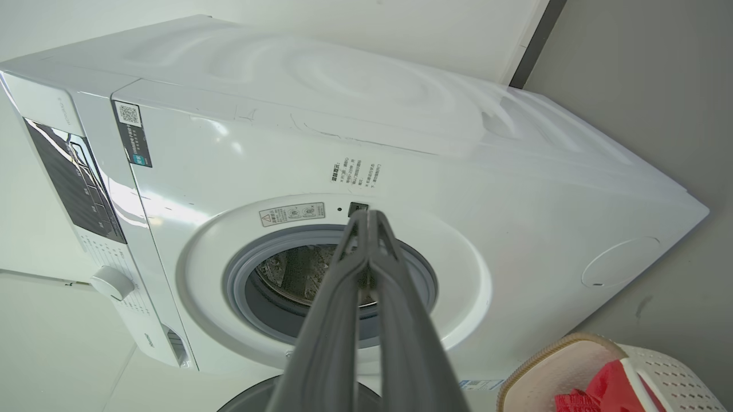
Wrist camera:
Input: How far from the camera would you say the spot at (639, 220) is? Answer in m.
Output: 0.347m
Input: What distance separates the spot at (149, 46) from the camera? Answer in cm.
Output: 35.9cm
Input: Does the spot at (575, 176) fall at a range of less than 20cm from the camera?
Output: no
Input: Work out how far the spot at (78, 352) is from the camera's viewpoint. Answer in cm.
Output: 96.6cm
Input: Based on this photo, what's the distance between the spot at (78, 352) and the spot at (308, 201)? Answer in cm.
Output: 129.8cm
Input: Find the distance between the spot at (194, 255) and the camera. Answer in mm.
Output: 382mm
